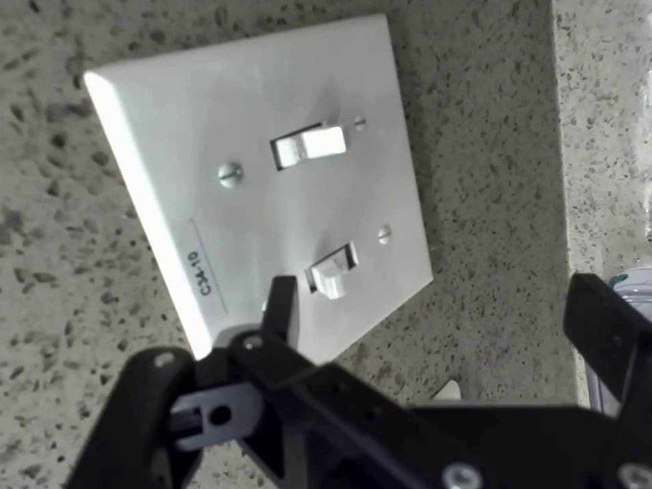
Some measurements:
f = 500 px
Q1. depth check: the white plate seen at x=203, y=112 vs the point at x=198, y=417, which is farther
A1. The white plate seen at x=203, y=112

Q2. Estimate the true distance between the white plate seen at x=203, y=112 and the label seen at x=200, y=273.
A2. Approx. 46 mm

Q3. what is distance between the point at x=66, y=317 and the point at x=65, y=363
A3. Approx. 12 mm

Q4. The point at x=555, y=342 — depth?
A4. Approx. 343 mm

